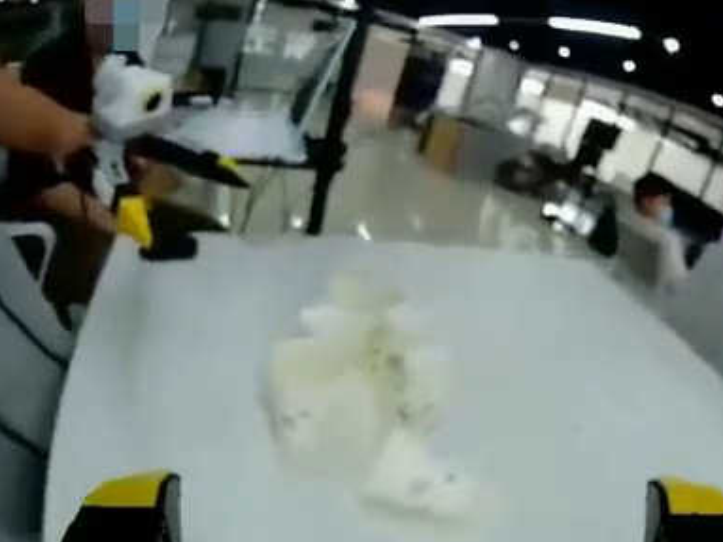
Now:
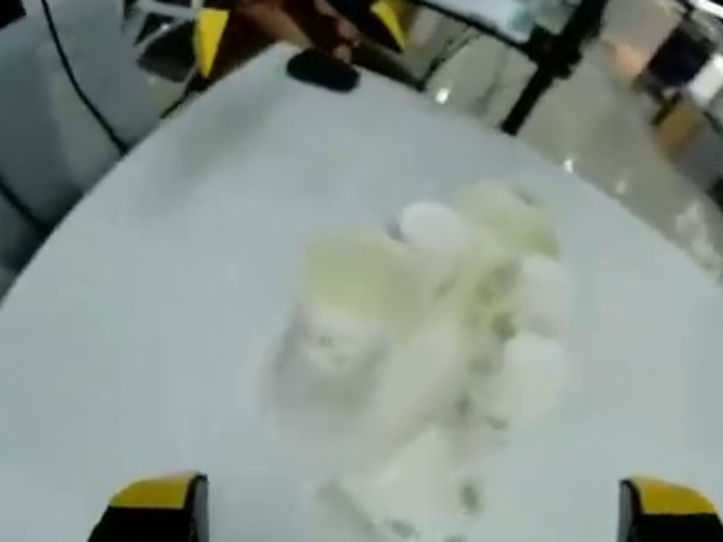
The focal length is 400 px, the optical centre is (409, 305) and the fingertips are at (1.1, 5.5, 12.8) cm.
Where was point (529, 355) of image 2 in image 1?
[421, 362]
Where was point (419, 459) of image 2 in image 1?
[397, 449]
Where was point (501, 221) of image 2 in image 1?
[359, 299]
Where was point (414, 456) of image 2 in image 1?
[392, 450]
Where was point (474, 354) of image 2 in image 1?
[388, 382]
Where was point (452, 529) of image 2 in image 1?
[444, 471]
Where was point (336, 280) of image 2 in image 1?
[288, 378]
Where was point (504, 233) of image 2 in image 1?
[365, 305]
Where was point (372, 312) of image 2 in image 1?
[319, 388]
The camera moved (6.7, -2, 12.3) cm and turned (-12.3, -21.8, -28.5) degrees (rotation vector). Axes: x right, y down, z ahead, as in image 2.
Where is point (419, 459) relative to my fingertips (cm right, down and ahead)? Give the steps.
Same point in image 1: (397, 449)
Lens distortion: too large to triangulate
Estimated depth ≈ 21.4 cm
Right of the camera ≈ 0.6 cm
Down from the camera ≈ 8.7 cm
Offset = (right, down, depth) - fingertips = (0.6, 8.7, 21.4) - (1.1, 5.5, 12.8) = (-0.5, 3.2, 8.6) cm
Would the fingertips close on that exact spot? no
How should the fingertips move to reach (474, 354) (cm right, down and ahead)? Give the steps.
Same point in image 1: (388, 382)
Lens distortion: small
Without the rotation = (388, 382) rotated by (12.3, 21.8, 28.5) degrees = (524, 318)
Disparity in x = 524 - 474 = 50 px
Pixels from centre = 524 - 409 = 115 px
Depth = (focal length * move right - pixels from centre * move ahead) / disparity = (400 * 6.7 - 115 * 12.3) / 50 = (2680 - 1414.5) / 50 = 1265.5 / 50 = 25.3 cm
Right of the camera = (x - centre x) * depth / focal length = (474 - 409) * 25.3 / 400 = 4.1 cm
Down from the camera = (y - centre y) * depth / focal length = (354 - 305) * 25.3 / 400 = 3.1 cm
Offset = (right, down, depth) - fingertips = (4.1, 3.1, 25.3) - (1.1, 5.5, 12.8) = (3.0, -2.4, 12.5) cm
Would the fingertips close on that exact spot? no
